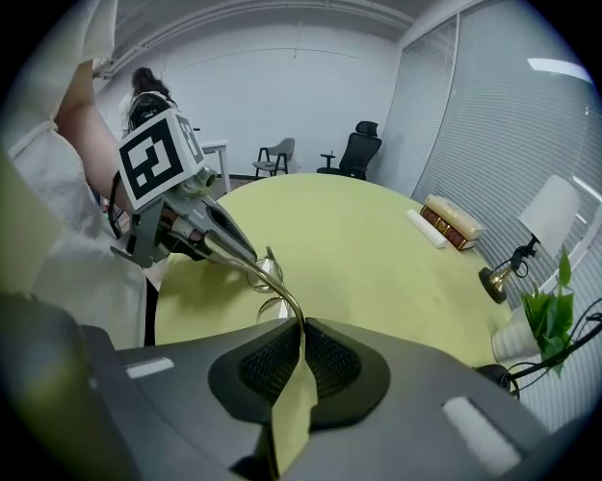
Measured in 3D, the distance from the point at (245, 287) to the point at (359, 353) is 17.7 centimetres.
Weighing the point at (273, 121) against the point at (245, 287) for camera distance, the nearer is the point at (245, 287).
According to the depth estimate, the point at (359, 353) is 5.2 centimetres from the camera.
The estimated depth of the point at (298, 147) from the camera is 202.5 centimetres.
